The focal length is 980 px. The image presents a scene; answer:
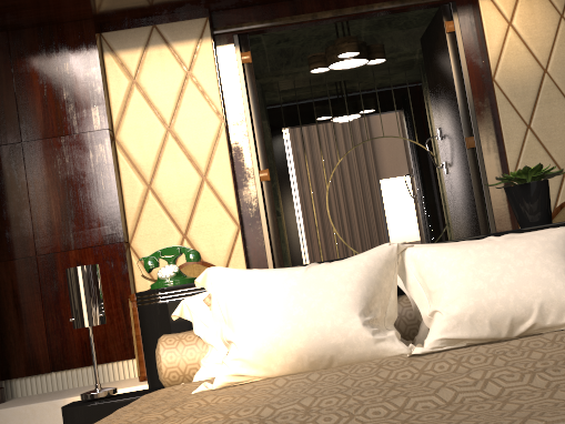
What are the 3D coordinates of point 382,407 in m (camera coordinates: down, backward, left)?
(0.29, -1.48, -0.15)

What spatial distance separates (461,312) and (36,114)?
3598mm

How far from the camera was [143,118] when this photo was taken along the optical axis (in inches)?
214

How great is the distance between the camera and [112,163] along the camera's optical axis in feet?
17.5

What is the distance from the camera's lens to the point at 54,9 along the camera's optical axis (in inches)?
203

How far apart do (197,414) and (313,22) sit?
3990mm

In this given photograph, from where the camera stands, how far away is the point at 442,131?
19.9ft

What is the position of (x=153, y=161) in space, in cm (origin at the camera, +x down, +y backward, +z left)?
(-27, -541, 69)

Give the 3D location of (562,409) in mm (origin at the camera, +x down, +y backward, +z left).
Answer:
(255, -1256, -362)

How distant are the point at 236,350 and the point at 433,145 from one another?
16.7 ft

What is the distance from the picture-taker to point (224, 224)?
5362 mm

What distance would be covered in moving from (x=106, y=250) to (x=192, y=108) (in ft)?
2.91

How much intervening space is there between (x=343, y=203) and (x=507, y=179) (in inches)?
162

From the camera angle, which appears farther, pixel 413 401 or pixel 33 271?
pixel 33 271

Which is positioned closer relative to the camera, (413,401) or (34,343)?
(413,401)

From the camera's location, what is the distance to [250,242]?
5.48 metres

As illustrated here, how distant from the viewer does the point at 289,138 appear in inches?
288

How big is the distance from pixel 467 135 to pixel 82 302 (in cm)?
309

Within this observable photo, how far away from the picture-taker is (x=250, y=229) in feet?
18.0

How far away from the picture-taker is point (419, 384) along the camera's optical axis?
1673mm

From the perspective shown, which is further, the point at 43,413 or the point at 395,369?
the point at 43,413

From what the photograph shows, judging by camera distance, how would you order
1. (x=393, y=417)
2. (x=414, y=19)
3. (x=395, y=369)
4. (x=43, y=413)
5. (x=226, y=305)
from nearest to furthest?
1. (x=393, y=417)
2. (x=395, y=369)
3. (x=226, y=305)
4. (x=43, y=413)
5. (x=414, y=19)

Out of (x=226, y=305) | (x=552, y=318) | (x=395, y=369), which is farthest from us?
(x=226, y=305)
